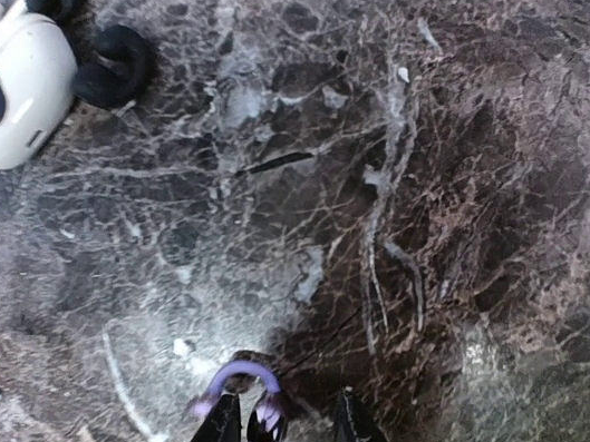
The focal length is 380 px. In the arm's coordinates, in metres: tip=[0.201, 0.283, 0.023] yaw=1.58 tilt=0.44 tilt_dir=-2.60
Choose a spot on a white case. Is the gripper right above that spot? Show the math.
White case: pixel (17, 89)
Going straight down, the gripper lands at: (296, 391)
Gap right in the picture: about -0.082 m
Gap up in the picture: about 0.093 m
Picture right, in the arm's axes = (cos(yaw), sin(yaw)) = (cos(1.58), sin(1.58)) = (-0.009, 1.000)
Picture up, in the arm's axes = (-sin(yaw), cos(yaw)) = (-1.000, -0.009)
Move = gap right * picture right + gap up * picture up = -0.082 * (-0.009, 1.000) + 0.093 * (-1.000, -0.009) = (-0.092, -0.083) m
Target = tip + move = (0.201, 0.283) + (-0.092, -0.083) = (0.109, 0.200) m
Distance to move = sqrt((-0.092)^2 + (-0.083)^2) = 0.124 m
Lined up (within 0.02 m)? 0.124 >= 0.02, so no
